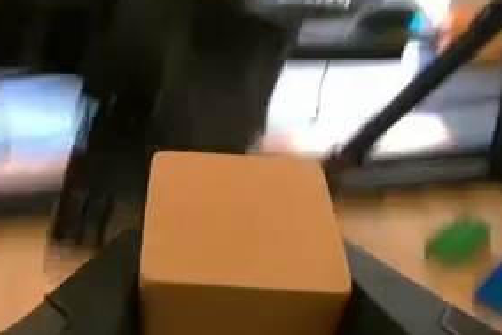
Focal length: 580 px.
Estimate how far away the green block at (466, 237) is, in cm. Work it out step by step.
Real size ~ 7.2 cm
Opposite edges: (432, 258), (489, 225)
Apparent size = sqrt((489 - 432)**2 + (258 - 225)**2) = 66 px
Distance from the camera = focal length * real size / apparent size = 580 * 7.2 / 66 = 63.3 cm
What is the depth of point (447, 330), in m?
0.067
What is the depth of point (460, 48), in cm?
63.4
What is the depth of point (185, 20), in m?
0.201
